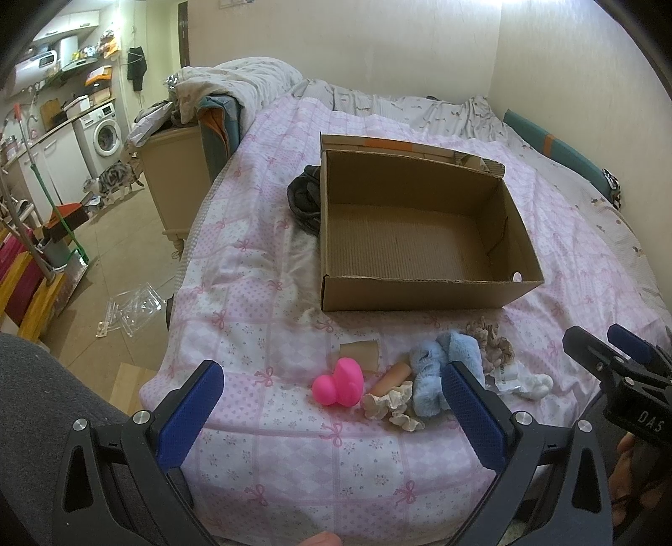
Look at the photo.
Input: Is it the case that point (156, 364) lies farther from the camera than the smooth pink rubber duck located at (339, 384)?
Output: Yes
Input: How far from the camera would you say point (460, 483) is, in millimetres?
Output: 168 mm
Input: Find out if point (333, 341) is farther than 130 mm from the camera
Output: Yes
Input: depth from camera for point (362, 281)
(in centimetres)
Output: 24 cm
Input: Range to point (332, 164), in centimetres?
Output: 32 cm
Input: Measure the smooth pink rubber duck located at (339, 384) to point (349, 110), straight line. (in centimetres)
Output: 104 cm
